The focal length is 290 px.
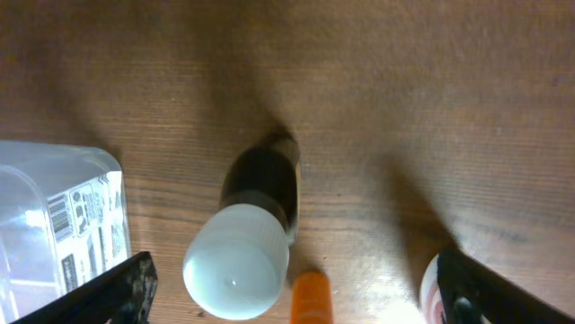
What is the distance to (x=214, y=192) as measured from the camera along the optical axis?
19.8 cm

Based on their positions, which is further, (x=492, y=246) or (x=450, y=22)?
(x=492, y=246)

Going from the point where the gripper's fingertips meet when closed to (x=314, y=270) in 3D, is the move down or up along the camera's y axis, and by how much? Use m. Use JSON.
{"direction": "down", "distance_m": 0.042}

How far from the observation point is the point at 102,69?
18.6cm

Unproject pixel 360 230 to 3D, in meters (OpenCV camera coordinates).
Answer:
(0.051, 0.047, 0.195)

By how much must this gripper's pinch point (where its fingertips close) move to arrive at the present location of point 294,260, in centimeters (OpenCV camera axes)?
(0.7, 3.5, 10.9)

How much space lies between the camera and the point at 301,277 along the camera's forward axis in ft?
0.669

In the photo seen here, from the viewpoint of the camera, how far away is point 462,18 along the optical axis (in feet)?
0.535

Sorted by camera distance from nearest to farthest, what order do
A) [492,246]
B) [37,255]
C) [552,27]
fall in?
[552,27] → [492,246] → [37,255]

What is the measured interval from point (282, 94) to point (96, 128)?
12.8 cm

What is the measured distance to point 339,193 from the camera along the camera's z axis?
0.627 feet

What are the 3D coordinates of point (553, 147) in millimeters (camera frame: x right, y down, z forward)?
(162, -8, 174)

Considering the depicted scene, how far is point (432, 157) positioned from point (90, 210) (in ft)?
0.672

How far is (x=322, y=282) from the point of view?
198 mm

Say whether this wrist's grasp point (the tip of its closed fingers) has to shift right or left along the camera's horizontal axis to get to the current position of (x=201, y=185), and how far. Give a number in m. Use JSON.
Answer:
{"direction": "left", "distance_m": 0.056}

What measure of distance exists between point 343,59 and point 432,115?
0.209 ft

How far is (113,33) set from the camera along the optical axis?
18.0cm

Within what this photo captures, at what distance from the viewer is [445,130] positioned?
17.7cm

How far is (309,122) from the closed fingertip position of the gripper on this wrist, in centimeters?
10.7

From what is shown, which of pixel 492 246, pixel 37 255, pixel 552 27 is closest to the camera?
pixel 552 27

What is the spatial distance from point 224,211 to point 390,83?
132mm

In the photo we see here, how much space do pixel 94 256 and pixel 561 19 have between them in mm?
295

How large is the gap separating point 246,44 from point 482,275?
0.160 meters

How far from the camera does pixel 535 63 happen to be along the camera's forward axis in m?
0.165

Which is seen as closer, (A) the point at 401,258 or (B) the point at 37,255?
(A) the point at 401,258

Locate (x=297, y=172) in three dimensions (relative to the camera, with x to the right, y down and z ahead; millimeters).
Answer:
(8, 7, 190)

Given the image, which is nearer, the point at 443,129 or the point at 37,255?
the point at 443,129
